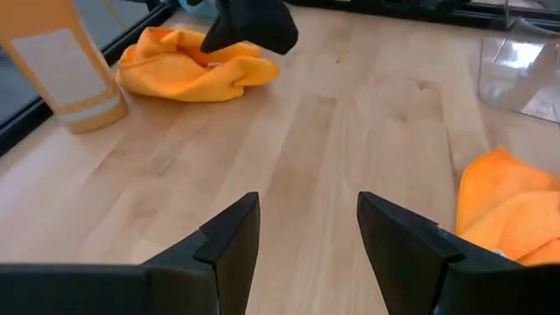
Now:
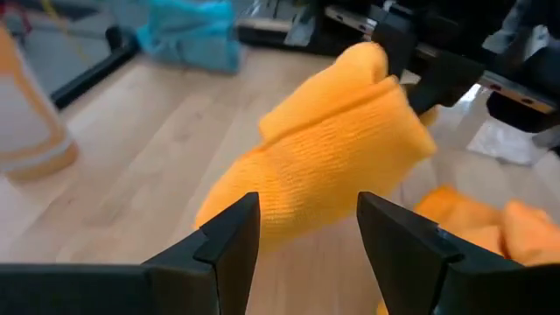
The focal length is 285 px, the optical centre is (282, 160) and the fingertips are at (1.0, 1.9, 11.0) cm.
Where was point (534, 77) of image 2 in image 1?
out of view
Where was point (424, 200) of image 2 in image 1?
[474, 164]
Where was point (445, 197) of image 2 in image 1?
[497, 162]
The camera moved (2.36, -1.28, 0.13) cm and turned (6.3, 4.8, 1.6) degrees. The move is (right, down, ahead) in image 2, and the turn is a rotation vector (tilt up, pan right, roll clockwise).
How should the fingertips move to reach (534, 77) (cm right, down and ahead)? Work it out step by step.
Match in image 1: out of view, so can't triangulate
Depth by eye ≈ 16.3 cm
Right of the camera ≈ 14.6 cm
Down from the camera ≈ -4.8 cm
Offset = (right, down, depth) - fingertips = (14.6, -4.8, 16.3) - (1.0, 1.9, 11.0) = (13.6, -6.7, 5.3) cm
Is that point where the fingertips would close? no
